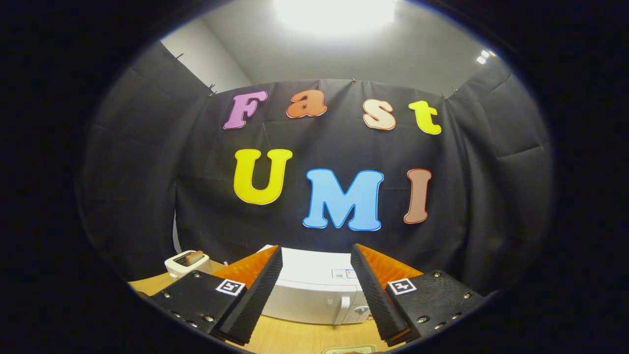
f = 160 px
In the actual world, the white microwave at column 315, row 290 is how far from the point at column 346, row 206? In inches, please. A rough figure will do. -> 16in
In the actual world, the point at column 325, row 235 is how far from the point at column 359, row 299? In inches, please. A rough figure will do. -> 15in
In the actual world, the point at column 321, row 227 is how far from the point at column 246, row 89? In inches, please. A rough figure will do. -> 43in
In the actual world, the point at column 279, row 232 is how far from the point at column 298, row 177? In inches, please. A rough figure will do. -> 11in
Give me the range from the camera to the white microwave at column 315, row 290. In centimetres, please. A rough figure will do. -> 31cm
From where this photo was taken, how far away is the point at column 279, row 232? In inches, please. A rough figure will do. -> 26in
